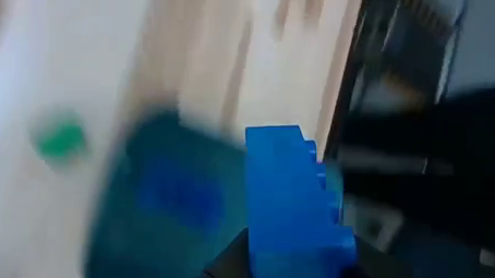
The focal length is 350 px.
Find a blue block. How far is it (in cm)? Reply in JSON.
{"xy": [301, 243], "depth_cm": 7.9}
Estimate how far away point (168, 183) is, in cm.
31.2
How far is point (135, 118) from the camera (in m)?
0.291
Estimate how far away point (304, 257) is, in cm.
7.8
